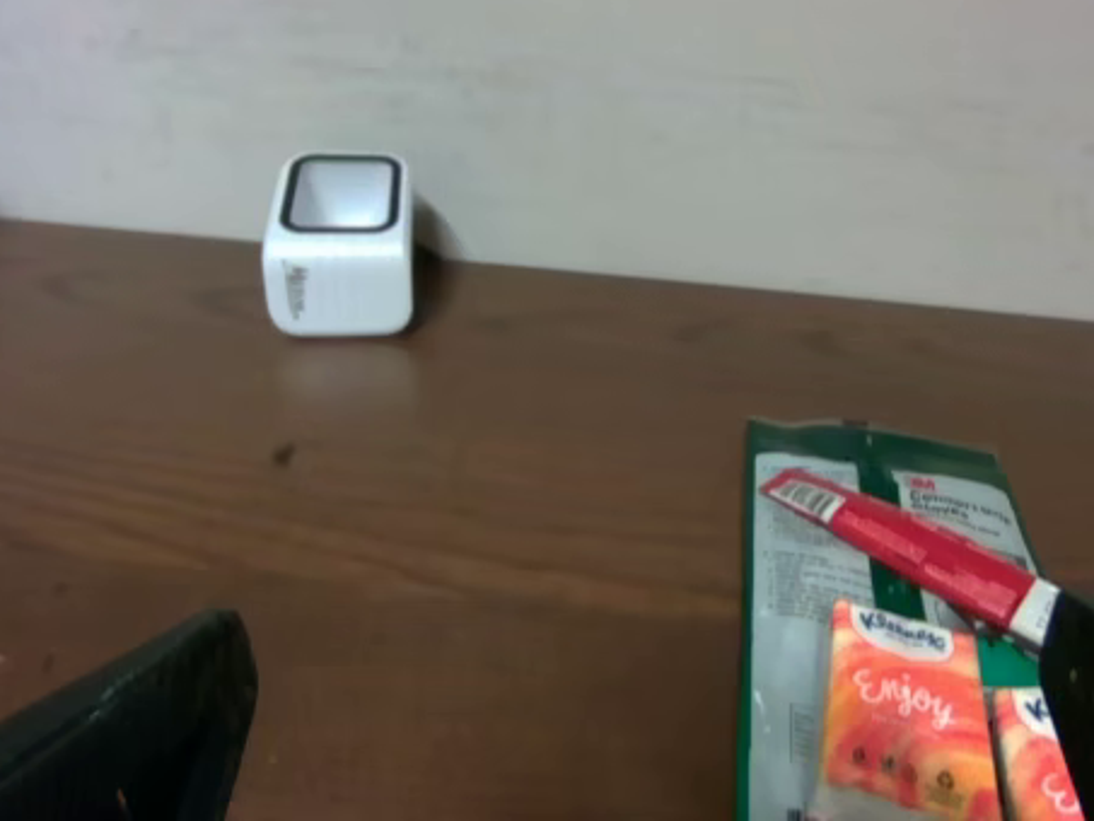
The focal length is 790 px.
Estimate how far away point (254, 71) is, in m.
0.56
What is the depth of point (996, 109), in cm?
53.8
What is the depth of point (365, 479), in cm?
38.3
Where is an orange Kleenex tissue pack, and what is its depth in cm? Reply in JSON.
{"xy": [906, 769], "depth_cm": 22.5}
